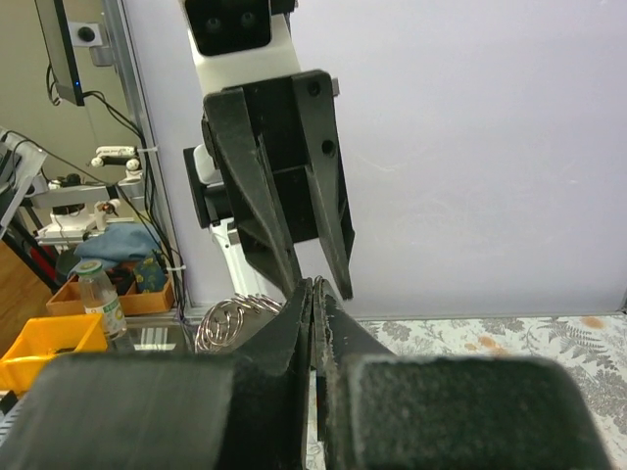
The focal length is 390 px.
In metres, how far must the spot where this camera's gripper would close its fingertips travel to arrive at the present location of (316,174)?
0.071

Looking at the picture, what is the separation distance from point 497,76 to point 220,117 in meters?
0.647

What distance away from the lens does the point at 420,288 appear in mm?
864

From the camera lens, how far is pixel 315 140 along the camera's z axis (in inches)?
7.93

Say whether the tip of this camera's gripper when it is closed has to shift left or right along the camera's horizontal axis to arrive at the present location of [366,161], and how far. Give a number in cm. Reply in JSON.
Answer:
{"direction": "right", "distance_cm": 9.8}

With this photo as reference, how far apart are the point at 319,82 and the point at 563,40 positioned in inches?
26.21

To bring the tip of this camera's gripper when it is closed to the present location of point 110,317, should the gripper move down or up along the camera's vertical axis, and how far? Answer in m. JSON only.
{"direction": "down", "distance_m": 0.140}

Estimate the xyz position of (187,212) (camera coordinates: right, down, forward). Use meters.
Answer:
(-0.270, -0.055, 0.800)

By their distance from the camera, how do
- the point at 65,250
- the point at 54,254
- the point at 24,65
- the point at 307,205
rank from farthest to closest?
the point at 24,65 > the point at 54,254 > the point at 65,250 > the point at 307,205

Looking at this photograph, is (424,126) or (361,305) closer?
(424,126)

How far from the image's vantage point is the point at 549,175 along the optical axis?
0.748 m

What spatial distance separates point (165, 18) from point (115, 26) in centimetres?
8.4

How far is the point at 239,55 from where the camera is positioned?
0.211 m

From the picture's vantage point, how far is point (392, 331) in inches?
31.06

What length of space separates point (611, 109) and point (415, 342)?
56.2cm

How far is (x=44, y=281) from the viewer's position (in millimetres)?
1519

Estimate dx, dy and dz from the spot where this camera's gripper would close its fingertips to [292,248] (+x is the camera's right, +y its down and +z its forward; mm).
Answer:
(-11, -14, 40)

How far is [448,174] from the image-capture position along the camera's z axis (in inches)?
29.71

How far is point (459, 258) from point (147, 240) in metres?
0.787

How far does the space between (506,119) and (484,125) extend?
39 millimetres

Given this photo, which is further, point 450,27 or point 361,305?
point 361,305

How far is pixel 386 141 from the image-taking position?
28.82 inches

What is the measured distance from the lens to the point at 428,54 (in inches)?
26.20

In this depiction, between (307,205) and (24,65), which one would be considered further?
(24,65)

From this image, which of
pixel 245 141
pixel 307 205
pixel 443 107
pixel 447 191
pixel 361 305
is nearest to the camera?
pixel 245 141

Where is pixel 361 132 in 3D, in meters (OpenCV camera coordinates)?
(0.083, -0.202, 0.727)

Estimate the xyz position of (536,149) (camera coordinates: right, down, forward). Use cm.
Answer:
(42.0, -17.2, 72.8)
